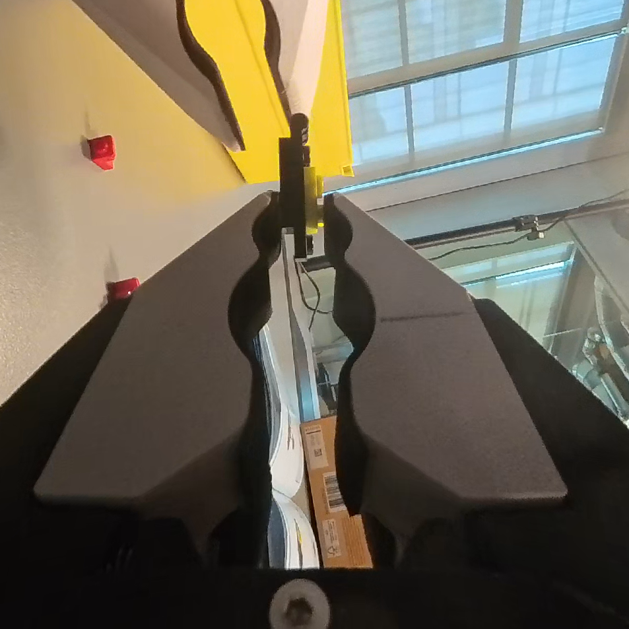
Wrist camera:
Which is closer to where the photo was taken from, point <348, 215> or point <581, 237>?
a) point <348, 215>
b) point <581, 237>
Answer: a
Which is farther from the spot the photo was taken from, point <498, 395> or point <612, 233>?
a) point <612, 233>
b) point <498, 395>
Answer: a
What's the distance from my viewpoint to point <464, 432>?
a) 8 centimeters
b) 13 centimeters
Answer: a
From where this photo was taken, how far away is point <234, 575>?
a) 3 centimeters
b) 6 centimeters
Answer: b
What is the distance between the camera and point <480, 119>?
a) 3066 centimeters
b) 1485 centimeters
c) 719 centimeters
d) 348 centimeters
Answer: d
Work out how far point <464, 432> is from point <581, 237>.
a) 398 centimeters
b) 794 centimeters
c) 1585 centimeters
d) 199 centimeters
Answer: a
